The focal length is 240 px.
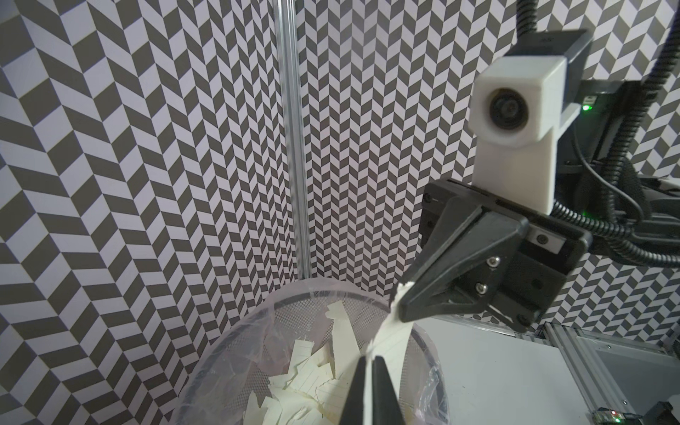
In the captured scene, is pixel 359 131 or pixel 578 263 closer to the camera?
pixel 578 263

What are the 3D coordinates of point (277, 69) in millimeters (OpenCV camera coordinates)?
(-170, -303, 483)

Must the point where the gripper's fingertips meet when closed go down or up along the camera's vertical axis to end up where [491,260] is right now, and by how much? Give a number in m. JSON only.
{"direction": "up", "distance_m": 0.032}

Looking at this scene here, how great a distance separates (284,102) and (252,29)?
0.423ft

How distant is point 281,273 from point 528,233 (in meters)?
0.585

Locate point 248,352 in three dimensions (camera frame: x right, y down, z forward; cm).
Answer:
(-12.5, 13.0, 26.4)

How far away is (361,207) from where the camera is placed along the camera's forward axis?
629 mm

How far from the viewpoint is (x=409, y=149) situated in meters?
0.543

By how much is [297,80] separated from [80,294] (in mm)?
475

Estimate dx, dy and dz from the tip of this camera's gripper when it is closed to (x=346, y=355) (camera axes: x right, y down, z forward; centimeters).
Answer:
(-2.0, 11.0, 22.5)

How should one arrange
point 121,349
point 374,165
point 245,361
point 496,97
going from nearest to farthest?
1. point 496,97
2. point 245,361
3. point 121,349
4. point 374,165

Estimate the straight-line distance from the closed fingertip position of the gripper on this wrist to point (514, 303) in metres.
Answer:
0.113

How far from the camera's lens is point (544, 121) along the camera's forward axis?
0.108 m

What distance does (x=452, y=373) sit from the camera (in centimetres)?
52.7

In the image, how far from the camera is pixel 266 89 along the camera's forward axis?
1.509 ft

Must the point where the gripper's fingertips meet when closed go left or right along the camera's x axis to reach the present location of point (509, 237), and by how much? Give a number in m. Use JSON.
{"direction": "right", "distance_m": 0.081}

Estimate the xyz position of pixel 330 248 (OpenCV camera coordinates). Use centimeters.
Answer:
(-8.7, 5.8, 70.8)

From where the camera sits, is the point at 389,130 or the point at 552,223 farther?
the point at 389,130

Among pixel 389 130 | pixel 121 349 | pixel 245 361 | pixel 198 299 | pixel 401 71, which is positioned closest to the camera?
pixel 245 361

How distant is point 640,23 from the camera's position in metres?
0.379

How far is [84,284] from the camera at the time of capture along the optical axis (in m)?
0.244

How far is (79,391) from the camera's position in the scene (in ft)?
0.836

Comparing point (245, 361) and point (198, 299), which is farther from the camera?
point (198, 299)

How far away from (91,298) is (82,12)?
0.255 m

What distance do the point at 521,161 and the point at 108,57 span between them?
37.5 centimetres

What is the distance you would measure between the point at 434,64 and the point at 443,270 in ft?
1.568

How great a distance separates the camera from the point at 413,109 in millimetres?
506
